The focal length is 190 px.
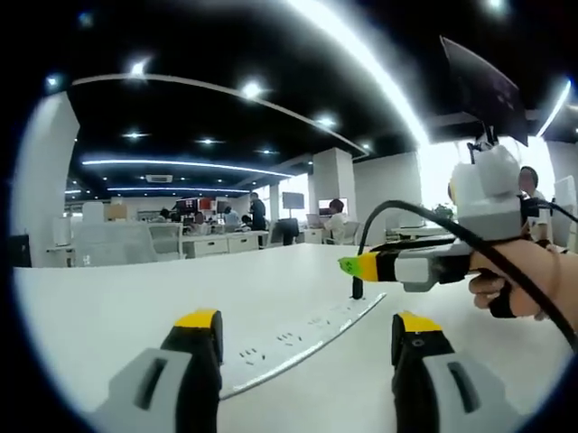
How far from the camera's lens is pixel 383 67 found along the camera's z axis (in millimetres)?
1789

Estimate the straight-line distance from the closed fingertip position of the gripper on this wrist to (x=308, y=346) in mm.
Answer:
68

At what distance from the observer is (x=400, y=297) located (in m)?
0.235

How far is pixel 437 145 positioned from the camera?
11.713 feet

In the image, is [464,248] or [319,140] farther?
[319,140]

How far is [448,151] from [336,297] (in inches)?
195.01

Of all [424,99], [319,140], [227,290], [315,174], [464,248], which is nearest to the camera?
[464,248]

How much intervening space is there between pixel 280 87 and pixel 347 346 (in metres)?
3.059

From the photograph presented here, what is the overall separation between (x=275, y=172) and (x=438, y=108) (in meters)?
4.871

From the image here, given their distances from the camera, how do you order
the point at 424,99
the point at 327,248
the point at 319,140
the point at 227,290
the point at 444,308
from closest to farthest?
the point at 444,308 < the point at 227,290 < the point at 327,248 < the point at 424,99 < the point at 319,140

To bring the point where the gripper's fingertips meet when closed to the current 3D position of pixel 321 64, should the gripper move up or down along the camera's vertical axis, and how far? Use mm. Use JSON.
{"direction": "up", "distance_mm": 2132}

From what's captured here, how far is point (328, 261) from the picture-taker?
53.7 centimetres

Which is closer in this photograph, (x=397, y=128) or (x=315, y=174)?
(x=397, y=128)

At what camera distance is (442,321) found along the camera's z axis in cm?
14.6

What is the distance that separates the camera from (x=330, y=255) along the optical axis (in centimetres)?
62.2

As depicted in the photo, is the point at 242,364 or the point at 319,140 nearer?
the point at 242,364

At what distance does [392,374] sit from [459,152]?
5026mm

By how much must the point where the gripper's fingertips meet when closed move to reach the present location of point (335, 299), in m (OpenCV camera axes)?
(0.049, 0.062, 0.133)

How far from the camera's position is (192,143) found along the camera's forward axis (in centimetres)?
355.3

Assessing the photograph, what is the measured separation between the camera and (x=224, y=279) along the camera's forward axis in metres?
0.374

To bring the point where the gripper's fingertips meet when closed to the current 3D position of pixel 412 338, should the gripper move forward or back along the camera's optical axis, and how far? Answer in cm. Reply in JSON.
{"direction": "back", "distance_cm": 5.1}

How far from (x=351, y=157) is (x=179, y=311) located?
5495mm

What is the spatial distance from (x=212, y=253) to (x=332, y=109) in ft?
9.932

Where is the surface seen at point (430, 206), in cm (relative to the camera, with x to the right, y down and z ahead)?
(308.1, -39.1, 389.1)

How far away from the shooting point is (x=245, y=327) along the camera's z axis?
0.600 ft

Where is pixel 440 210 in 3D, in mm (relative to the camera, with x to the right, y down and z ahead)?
(2157, -183, 2446)

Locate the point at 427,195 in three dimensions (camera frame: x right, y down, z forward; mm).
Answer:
(3045, -661, 3939)
